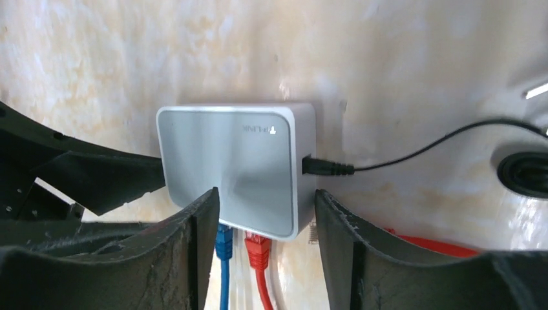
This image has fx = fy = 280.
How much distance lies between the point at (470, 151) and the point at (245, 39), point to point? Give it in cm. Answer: approximately 12.2 centimetres
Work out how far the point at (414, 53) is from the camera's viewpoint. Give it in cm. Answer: approximately 11.2 centimetres
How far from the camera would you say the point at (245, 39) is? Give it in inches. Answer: approximately 6.1 inches
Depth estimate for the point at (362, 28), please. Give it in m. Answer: approximately 0.120 metres
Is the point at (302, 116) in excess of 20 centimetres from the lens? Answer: no
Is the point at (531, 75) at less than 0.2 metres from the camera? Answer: yes
